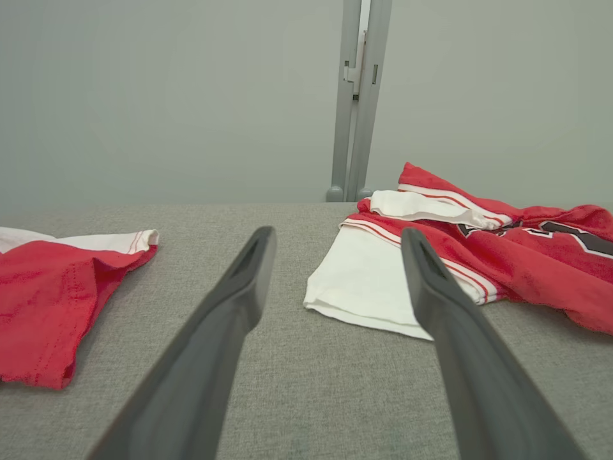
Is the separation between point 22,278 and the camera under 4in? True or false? False
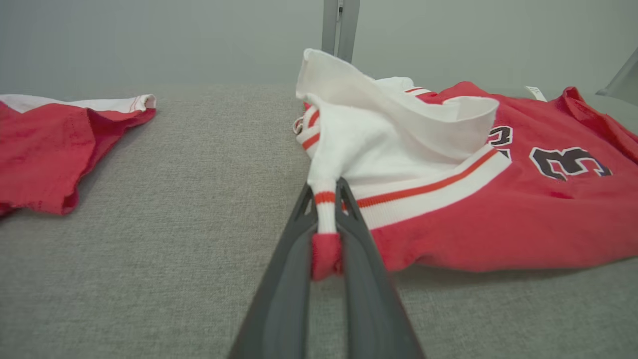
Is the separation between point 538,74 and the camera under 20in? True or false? False
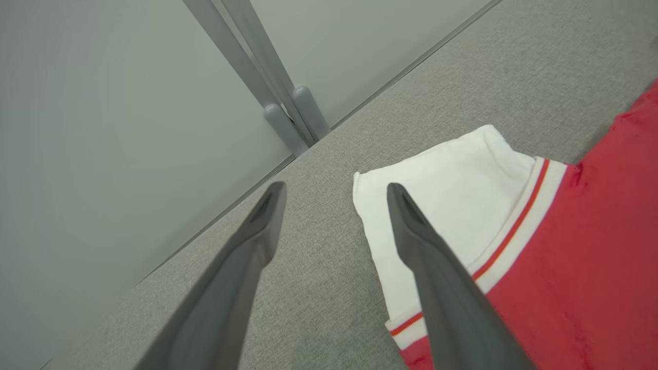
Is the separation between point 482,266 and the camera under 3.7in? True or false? False
